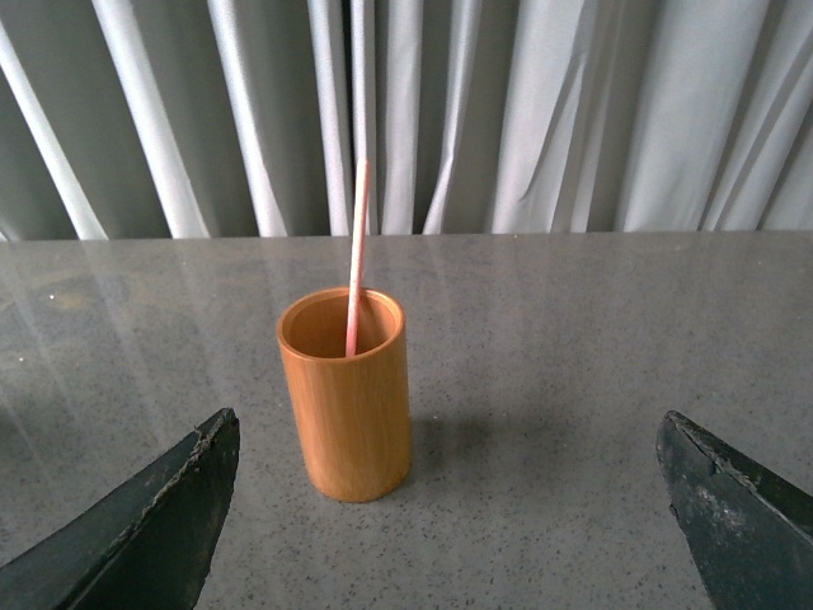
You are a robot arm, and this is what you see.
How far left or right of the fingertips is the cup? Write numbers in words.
Four centimetres left
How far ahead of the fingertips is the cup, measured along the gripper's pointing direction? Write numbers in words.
Sixteen centimetres
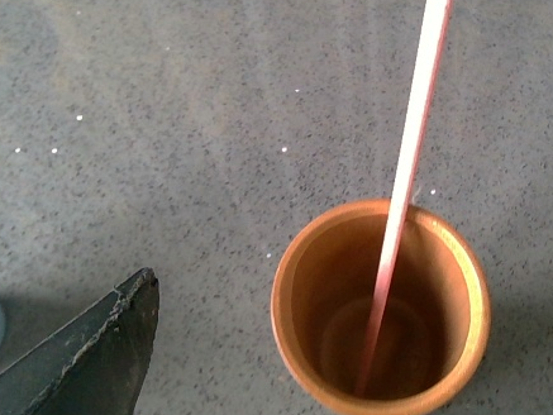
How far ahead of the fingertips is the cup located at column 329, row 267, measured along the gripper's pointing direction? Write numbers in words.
Eleven centimetres
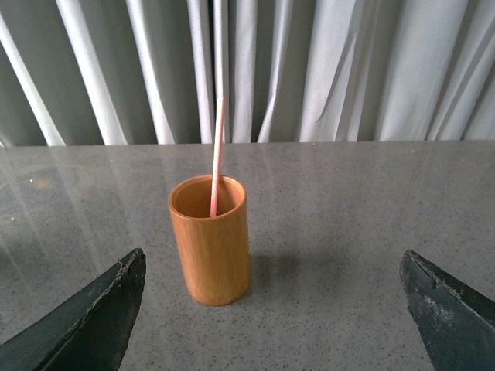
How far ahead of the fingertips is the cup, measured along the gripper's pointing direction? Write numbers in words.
Sixteen centimetres
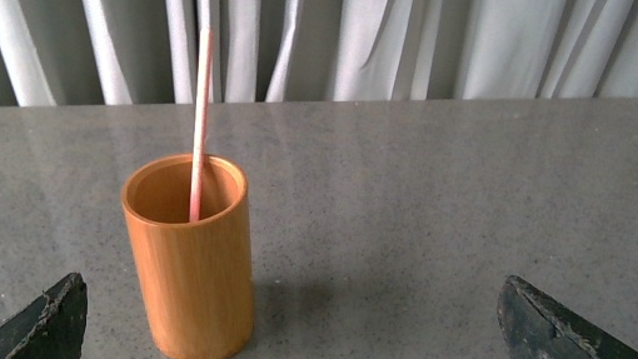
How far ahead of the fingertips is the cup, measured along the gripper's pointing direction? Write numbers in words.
Sixteen centimetres
